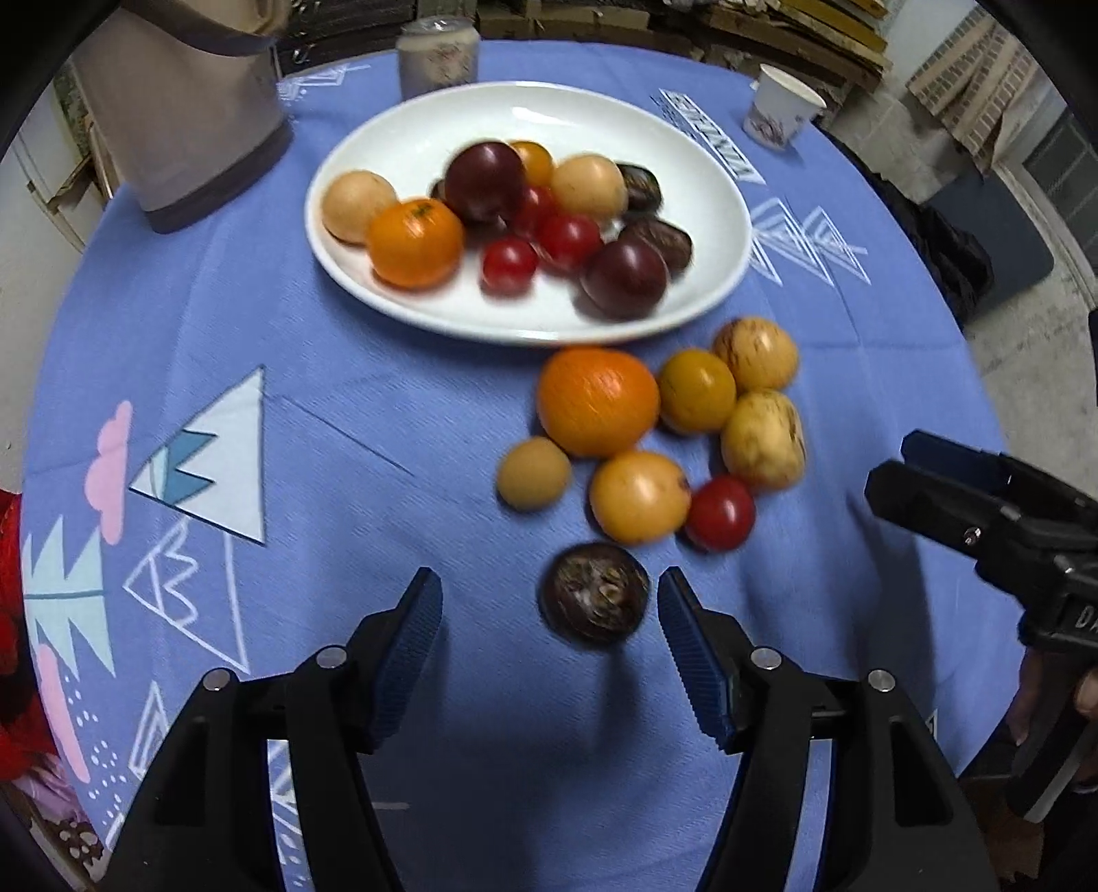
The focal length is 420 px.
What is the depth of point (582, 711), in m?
0.156
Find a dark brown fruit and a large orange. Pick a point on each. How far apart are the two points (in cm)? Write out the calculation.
Dark brown fruit: pixel (596, 601), depth ~ 14.9 cm
Large orange: pixel (598, 402), depth ~ 14.7 cm
Gap in the image plane ~ 7.2 cm
Depth gap = 14.9 - 14.7 = 0.2 cm
Total distance = sqrt(gap in the image plane**2 + depth gap**2) = sqrt(7.2**2 + 0.2**2) = 7.2 cm
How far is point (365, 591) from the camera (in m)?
0.159
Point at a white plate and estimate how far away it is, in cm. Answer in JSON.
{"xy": [714, 206], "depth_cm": 21.9}
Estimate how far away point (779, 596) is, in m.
0.180
